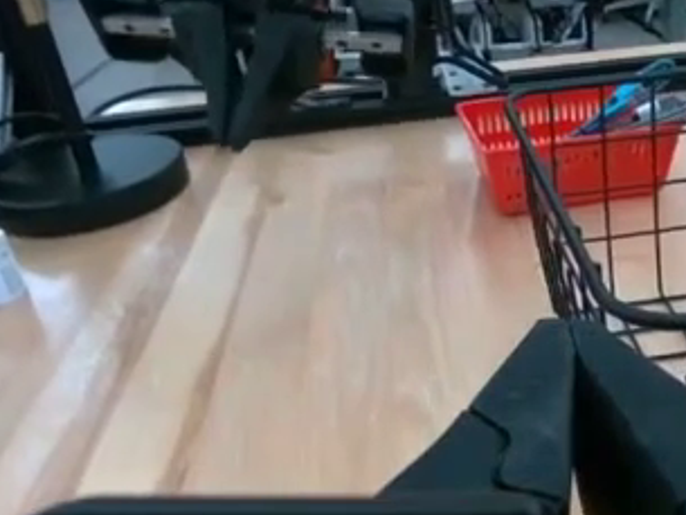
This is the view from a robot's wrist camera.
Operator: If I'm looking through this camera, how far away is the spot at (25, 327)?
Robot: 49.3cm.
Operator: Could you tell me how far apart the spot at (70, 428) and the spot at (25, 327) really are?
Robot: 12.1cm.
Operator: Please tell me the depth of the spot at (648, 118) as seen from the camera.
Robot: 48.0cm.
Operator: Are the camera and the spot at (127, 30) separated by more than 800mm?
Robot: Nope.
